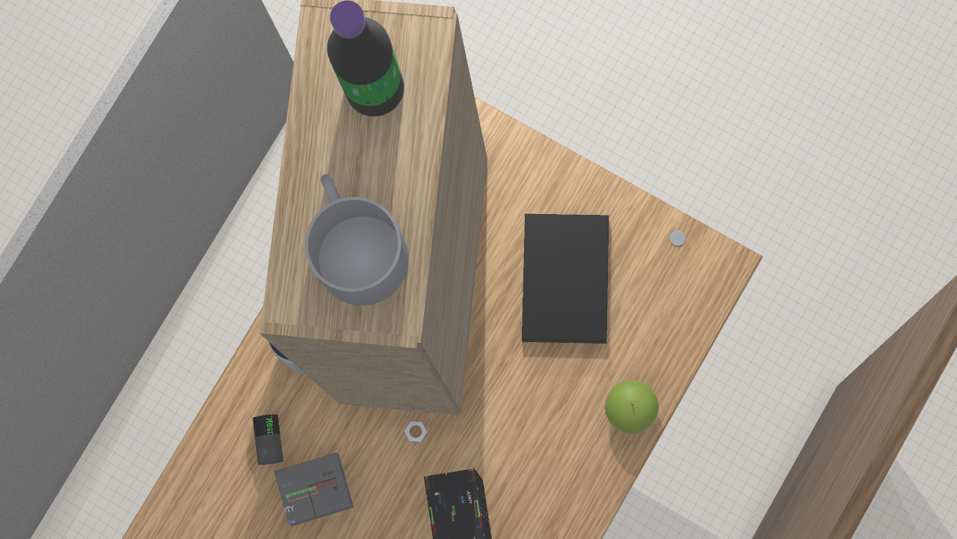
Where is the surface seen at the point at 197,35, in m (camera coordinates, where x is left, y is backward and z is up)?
(0.386, -2.632, 0.321)

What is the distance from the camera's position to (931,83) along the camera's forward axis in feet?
10.522

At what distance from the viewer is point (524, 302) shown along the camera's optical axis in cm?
249.3

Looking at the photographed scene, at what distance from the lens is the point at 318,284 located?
6.218ft

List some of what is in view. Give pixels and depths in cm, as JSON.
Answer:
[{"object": "battery", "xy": [268, 439], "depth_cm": 246.7}, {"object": "box", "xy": [313, 489], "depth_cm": 245.5}]

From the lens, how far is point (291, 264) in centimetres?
190.0

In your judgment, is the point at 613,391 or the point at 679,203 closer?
the point at 613,391

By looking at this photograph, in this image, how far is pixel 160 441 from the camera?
3168mm

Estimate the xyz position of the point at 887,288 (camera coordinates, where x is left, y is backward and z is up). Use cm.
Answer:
(-67.3, -314.9, -3.1)

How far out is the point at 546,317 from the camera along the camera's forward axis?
8.161 ft

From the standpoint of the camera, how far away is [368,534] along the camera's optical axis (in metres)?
2.471

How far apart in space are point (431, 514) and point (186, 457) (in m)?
0.399

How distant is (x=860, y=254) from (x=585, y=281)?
2.728 feet

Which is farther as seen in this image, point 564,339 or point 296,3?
point 296,3

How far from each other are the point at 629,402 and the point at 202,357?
3.306ft

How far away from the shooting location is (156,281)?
3049 millimetres

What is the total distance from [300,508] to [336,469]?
2.65 inches

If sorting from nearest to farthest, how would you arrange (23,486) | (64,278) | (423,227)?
1. (423,227)
2. (64,278)
3. (23,486)
